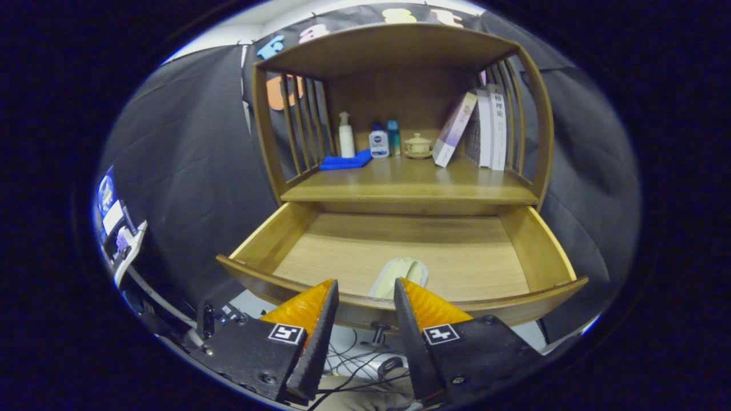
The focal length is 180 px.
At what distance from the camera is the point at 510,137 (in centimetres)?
30.5

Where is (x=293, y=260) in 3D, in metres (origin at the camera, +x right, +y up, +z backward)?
(-0.158, -0.124, -0.342)

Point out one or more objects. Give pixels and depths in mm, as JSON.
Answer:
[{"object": "pulled-out drawer", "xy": [274, 232], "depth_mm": 328}, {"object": "wooden countertop", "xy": [411, 182], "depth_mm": 358}, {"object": "blue cloth", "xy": [345, 161], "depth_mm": 508}, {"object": "pale packet", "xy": [400, 273], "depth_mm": 250}]

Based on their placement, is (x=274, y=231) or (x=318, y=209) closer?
(x=274, y=231)

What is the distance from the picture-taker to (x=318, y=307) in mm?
94

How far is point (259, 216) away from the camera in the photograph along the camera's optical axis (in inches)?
42.90

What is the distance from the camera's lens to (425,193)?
30.5cm

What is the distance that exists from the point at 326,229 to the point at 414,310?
0.367 m

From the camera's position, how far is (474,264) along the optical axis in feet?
0.907

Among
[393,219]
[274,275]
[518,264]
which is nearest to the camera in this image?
[274,275]

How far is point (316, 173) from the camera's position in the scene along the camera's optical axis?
0.498 m

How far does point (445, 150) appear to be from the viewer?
0.409 meters

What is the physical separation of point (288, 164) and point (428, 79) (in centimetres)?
94.2

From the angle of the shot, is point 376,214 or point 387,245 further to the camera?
point 376,214

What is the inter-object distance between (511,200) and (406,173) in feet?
0.802

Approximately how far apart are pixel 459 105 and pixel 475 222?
0.346m

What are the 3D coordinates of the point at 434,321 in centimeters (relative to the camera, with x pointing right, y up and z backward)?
(3.4, -6.9, -7.5)

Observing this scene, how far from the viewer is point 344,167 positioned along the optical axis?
50.6cm
